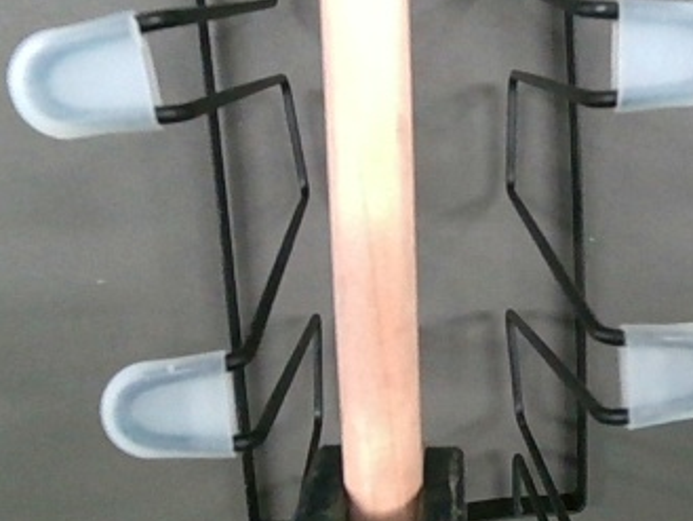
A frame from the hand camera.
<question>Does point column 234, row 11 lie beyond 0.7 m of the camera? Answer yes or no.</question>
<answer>no</answer>
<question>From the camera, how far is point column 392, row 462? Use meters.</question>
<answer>0.141 m</answer>
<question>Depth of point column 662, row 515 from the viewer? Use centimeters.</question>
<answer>32.5 cm</answer>
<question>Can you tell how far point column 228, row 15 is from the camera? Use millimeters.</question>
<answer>285 mm</answer>
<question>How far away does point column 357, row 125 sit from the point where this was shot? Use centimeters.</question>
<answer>12.8 cm</answer>
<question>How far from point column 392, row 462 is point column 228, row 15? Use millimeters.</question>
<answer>193 mm</answer>
